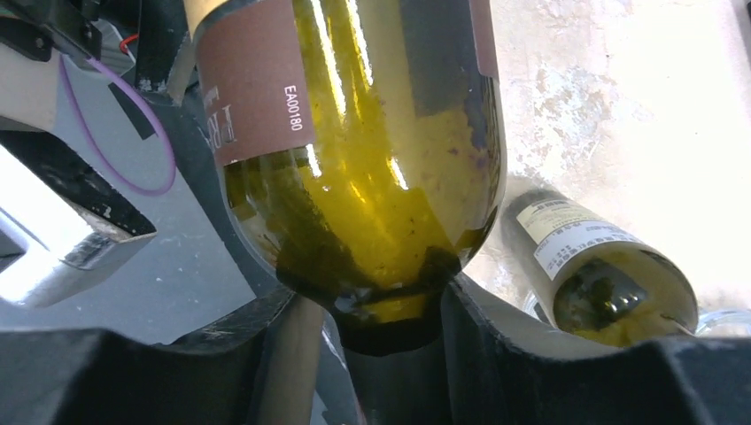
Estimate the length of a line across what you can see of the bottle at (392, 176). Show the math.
True size ≈ 7.4 cm
Edge pixels: (225, 191), (504, 167)
Apparent size = sqrt((504 - 225)^2 + (191 - 167)^2) = 280 px
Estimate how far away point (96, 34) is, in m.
0.115
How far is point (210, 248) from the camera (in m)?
0.439
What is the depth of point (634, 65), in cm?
34.9
